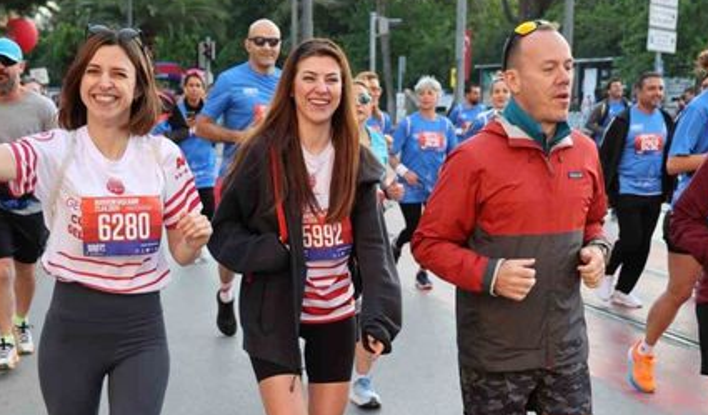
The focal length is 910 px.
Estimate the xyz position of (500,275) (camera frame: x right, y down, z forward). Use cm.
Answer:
(46, 21, 284)

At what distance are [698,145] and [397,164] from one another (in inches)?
126

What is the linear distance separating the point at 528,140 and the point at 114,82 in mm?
1408

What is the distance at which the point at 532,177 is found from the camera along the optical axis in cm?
296

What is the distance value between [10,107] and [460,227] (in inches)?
144

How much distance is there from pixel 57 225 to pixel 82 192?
0.52 feet

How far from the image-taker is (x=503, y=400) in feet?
9.85

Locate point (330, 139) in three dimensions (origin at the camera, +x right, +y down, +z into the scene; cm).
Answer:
(-9, -25, 340)

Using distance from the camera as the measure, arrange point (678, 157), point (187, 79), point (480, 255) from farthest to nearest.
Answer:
point (187, 79) > point (678, 157) > point (480, 255)

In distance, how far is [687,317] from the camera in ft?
24.1

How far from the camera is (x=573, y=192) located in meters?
3.03

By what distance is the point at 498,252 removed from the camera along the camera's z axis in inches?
117

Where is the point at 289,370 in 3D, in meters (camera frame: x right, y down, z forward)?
(-0.23, 0.57, 3.16)

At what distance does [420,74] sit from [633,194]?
1666 inches

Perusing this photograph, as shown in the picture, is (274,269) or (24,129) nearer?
(274,269)

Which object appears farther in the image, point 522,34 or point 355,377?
point 355,377

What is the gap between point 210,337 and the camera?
644 cm

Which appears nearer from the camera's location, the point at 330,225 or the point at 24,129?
the point at 330,225

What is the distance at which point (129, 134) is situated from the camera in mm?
3186

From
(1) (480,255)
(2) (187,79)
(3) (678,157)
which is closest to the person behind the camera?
(1) (480,255)

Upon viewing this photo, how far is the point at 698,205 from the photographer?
368cm

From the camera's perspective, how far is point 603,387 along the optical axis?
545cm

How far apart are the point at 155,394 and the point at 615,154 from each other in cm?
527
